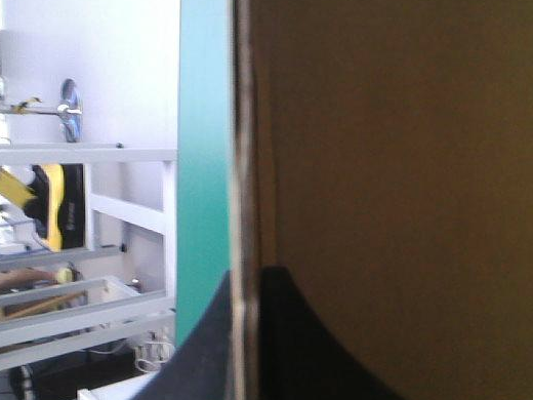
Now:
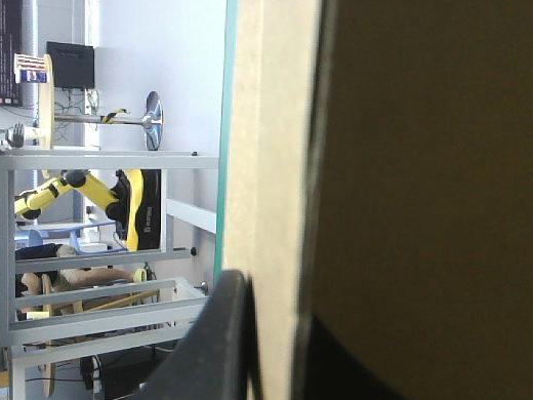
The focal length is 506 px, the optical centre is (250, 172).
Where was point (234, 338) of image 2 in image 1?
on the gripper
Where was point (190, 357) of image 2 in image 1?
on the gripper
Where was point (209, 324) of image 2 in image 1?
on the gripper
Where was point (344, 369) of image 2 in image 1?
on the gripper
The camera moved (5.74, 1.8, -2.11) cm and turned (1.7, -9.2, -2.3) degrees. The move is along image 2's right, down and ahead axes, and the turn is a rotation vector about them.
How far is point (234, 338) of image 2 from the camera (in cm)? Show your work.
Same point in image 1: it moves with the camera, so can't triangulate
Depth by eye ≈ 8.5 cm
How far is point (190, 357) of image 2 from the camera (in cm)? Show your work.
Same point in image 1: it moves with the camera, so can't triangulate
Depth by eye ≈ 8.0 cm
